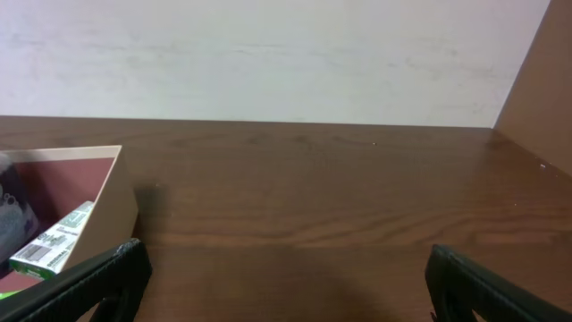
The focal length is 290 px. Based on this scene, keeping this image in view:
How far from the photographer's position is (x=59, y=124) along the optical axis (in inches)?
21.79

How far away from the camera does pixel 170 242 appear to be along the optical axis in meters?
0.32

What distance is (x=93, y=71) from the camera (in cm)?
53.3

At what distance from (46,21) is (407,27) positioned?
63.5cm

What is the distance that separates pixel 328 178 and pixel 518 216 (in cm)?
26.8

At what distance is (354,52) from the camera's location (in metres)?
0.55

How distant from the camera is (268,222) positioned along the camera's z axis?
0.36 m

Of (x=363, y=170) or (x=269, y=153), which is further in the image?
(x=269, y=153)

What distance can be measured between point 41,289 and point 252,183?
1.183 feet

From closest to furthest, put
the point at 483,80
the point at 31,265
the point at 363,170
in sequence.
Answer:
the point at 31,265 < the point at 363,170 < the point at 483,80

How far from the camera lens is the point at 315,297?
0.27 meters

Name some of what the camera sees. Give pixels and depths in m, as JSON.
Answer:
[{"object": "pale wall", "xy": [268, 54], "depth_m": 0.542}, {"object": "container", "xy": [112, 201], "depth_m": 0.268}]

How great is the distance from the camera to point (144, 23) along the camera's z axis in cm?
50.0

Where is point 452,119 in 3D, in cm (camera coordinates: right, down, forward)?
(37.7, -9.0, 64.1)

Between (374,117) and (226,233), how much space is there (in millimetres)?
428

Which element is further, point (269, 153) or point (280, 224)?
point (269, 153)

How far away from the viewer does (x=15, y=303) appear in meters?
0.06

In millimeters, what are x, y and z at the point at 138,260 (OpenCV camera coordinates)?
(-46, 32, 93)
